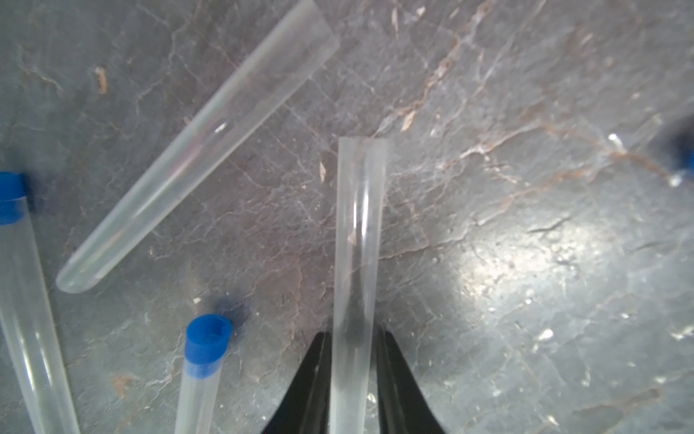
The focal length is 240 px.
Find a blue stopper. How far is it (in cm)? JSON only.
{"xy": [208, 332], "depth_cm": 10.1}
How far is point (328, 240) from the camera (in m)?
0.09
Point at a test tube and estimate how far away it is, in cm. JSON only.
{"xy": [300, 44], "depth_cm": 7.8}
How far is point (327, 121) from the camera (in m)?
0.08
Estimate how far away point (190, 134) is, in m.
0.09
